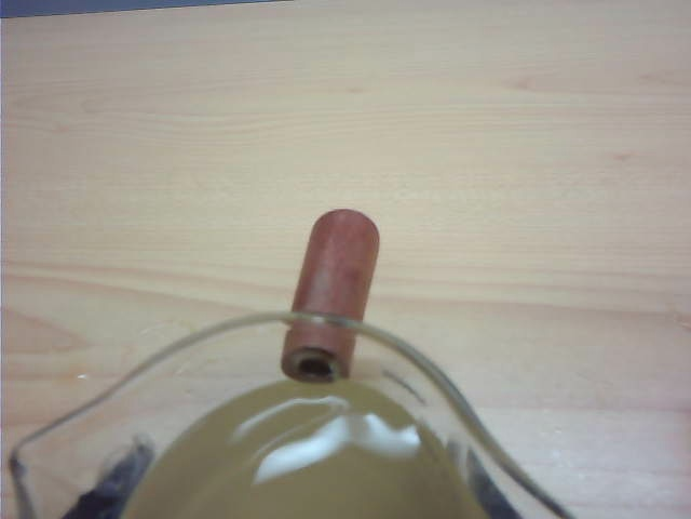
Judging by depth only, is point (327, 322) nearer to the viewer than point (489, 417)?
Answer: Yes.
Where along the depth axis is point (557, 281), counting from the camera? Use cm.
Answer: 16.4
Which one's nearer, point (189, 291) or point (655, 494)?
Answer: point (655, 494)
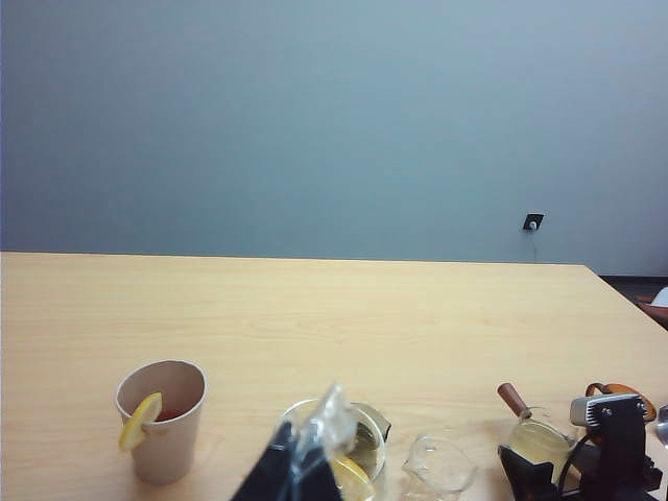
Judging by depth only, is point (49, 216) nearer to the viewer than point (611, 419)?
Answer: No.
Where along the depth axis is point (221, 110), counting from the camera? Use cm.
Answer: 171.8
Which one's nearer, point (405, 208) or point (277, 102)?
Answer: point (277, 102)
